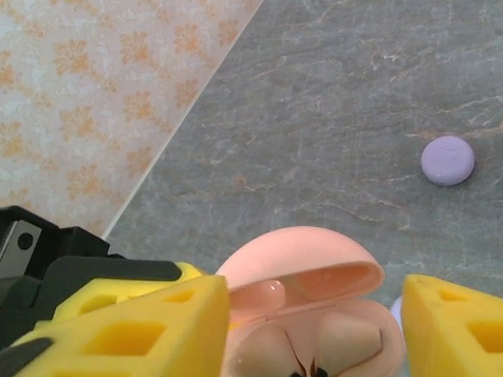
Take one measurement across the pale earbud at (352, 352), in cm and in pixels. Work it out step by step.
True span ~ 1.5 cm
Opposite edges: (317, 346), (374, 356)
Span in pixels = sqrt((374 - 317)**2 + (356 - 346)**2) = 58 px
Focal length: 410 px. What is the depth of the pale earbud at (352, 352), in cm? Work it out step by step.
Distance = focal length * true span / span in pixels = 410 * 1.5 / 58 = 10.6 cm
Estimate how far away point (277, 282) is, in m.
0.104
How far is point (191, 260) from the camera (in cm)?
49.4
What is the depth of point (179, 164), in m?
0.598
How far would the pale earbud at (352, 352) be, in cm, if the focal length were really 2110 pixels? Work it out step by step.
Distance = focal length * true span / span in pixels = 2110 * 1.5 / 58 = 54.6 cm
